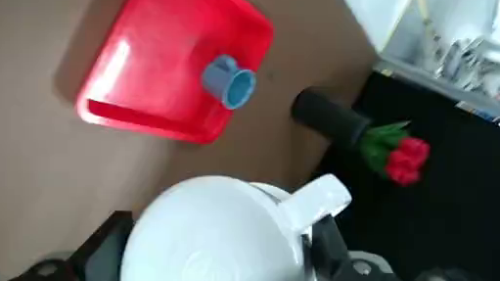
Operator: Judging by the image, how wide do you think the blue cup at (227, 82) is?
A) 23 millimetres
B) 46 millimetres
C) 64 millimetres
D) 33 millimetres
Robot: C
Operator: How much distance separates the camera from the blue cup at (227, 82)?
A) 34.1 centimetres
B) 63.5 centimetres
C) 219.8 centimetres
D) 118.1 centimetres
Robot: B
